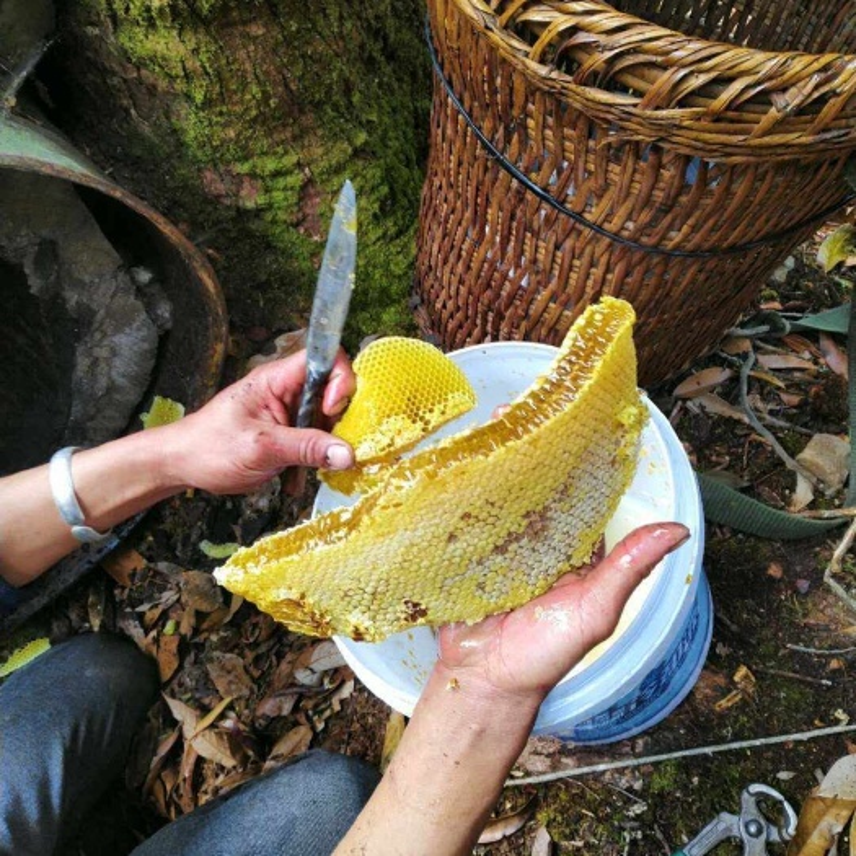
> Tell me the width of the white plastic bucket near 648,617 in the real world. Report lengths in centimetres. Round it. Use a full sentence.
Measured across, the white plastic bucket near 648,617 comes to 29 cm.
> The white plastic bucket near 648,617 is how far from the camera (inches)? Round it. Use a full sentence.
Looking through the camera, the white plastic bucket near 648,617 is about 34 in away.
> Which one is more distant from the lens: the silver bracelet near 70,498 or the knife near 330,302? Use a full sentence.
Of the two, the silver bracelet near 70,498 and the knife near 330,302, the farther is the silver bracelet.
